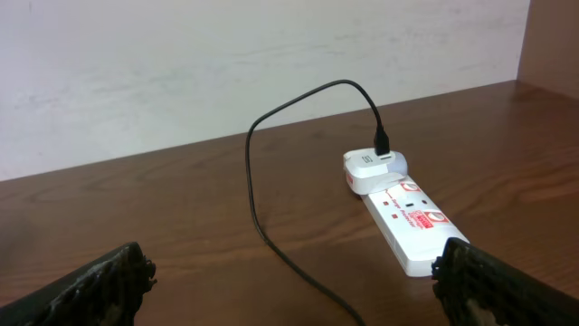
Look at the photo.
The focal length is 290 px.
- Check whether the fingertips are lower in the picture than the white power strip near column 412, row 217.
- yes
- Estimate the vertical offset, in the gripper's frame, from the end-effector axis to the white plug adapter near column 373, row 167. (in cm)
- down by 7.4 cm
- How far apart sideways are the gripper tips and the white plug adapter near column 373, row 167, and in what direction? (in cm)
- right by 9.7 cm
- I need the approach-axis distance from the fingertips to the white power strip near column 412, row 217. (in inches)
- 7.0 in
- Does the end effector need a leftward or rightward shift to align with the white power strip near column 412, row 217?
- right
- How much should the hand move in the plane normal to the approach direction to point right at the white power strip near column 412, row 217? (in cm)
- right by 12.7 cm / down by 10.5 cm
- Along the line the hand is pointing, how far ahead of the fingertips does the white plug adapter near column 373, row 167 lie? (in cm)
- 23.0 cm
